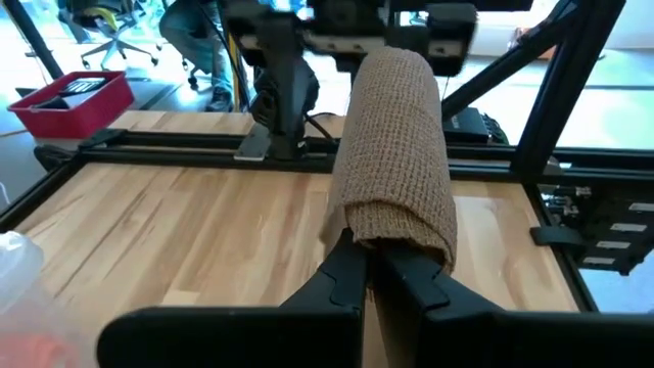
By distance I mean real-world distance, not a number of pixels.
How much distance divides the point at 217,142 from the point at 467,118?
1.432ft

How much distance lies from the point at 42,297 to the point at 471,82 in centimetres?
47.6

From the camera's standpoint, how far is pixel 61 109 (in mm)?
2000

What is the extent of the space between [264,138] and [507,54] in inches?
14.76

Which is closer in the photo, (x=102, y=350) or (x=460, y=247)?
(x=102, y=350)

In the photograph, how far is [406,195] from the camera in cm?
9.5

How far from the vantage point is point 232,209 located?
47.6 centimetres

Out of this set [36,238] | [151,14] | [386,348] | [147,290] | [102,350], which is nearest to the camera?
[102,350]

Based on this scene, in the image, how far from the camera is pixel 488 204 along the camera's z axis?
0.45 metres

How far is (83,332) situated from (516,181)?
0.57 m

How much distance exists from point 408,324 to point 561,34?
1.363ft

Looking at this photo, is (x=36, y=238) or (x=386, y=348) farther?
(x=36, y=238)

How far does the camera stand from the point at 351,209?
9.7cm

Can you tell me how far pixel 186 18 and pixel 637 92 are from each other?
2.95m

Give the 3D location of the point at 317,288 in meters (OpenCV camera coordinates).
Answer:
(-0.003, 0.020, 0.065)

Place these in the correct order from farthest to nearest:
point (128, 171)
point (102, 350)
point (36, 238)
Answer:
1. point (128, 171)
2. point (36, 238)
3. point (102, 350)

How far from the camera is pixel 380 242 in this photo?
89mm

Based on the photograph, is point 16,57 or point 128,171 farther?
point 16,57

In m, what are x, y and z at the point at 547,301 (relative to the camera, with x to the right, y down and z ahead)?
(0.229, 0.120, 0.345)

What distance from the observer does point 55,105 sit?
202.4 centimetres

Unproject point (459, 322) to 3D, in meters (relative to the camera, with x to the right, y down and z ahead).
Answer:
(0.017, 0.018, 0.043)

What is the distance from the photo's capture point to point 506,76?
38.7cm

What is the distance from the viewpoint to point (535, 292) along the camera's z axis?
1.157ft
